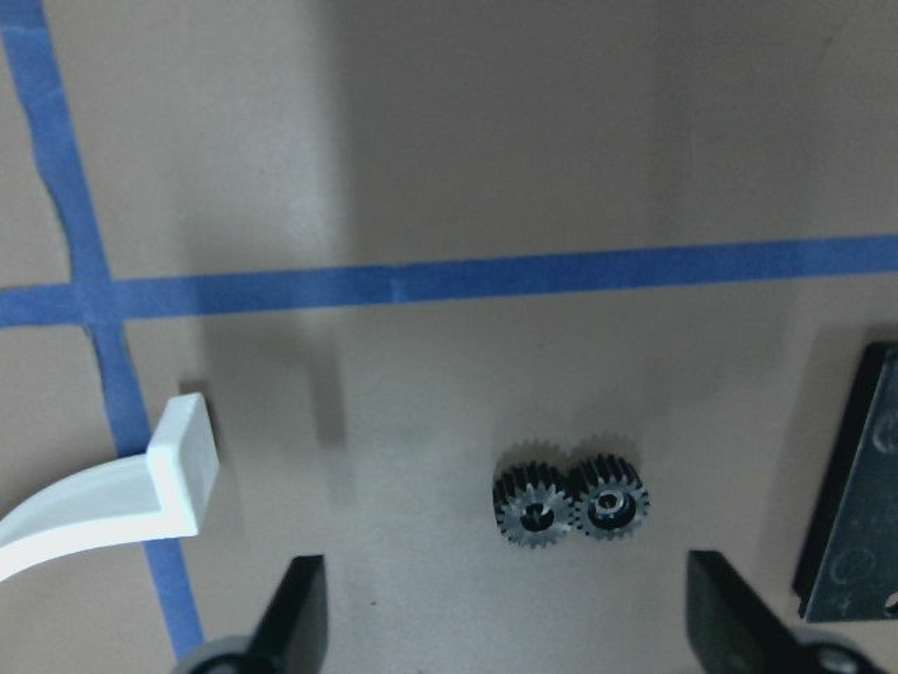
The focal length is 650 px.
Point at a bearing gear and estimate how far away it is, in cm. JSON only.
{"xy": [609, 499], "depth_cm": 17.9}
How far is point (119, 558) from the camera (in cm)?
18.3
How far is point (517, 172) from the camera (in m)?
0.150
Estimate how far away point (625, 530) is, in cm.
17.7
